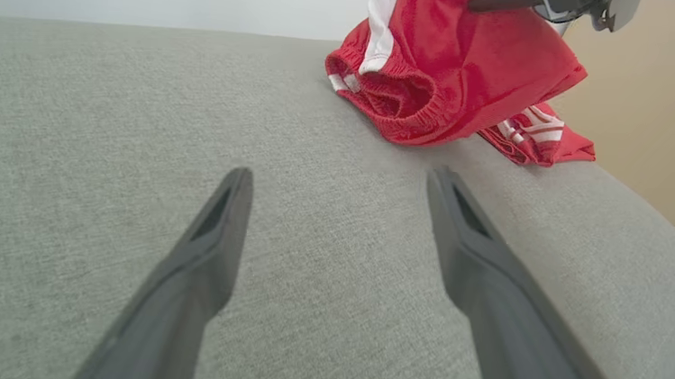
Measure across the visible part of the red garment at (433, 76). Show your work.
Physical span: about 12.5 cm
Endpoints: (381, 134), (493, 12)
Span in pixels = sqrt((493 - 381)^2 + (134 - 12)^2) = 166 px
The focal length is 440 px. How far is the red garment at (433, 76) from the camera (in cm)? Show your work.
Distance from the camera = focal length * physical span / span in pixels = 440 * 12.5 / 166 = 33.1 cm
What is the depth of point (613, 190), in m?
0.445
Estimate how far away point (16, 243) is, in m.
0.165
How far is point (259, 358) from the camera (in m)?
0.169
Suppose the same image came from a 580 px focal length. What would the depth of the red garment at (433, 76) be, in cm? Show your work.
Distance from the camera = focal length * physical span / span in pixels = 580 * 12.5 / 166 = 43.7 cm
